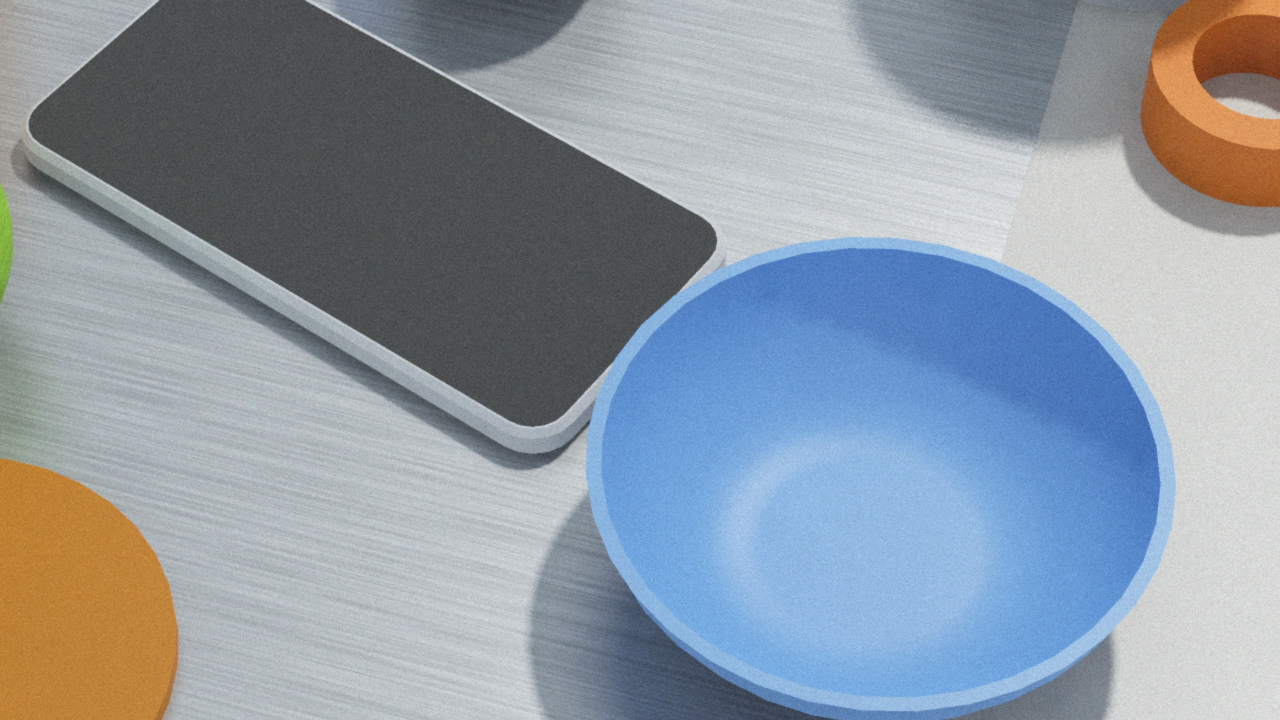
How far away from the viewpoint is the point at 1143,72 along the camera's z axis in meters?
0.725

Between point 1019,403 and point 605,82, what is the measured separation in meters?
0.134

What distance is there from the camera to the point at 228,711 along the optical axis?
2.022ft

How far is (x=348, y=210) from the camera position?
68.6 cm

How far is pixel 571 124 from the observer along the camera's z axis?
0.713 meters

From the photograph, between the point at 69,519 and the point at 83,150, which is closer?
the point at 69,519

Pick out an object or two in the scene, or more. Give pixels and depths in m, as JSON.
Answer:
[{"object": "bowl", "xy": [880, 478], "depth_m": 0.647}]

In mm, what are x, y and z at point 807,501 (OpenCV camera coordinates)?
(34, 29, 644)

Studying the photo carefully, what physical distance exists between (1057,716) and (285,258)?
192 mm

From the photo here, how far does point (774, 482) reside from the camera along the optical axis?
2.121ft

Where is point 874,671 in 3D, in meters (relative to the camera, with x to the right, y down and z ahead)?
(0.046, 0.061, 0.618)

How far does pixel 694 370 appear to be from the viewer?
0.644m

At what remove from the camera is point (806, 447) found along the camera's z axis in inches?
25.67

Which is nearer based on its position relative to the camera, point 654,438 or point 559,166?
point 654,438

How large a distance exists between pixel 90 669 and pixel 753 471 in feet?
0.457

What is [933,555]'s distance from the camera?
635mm

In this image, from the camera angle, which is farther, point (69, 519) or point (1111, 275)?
point (1111, 275)

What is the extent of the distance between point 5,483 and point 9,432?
0.055 feet
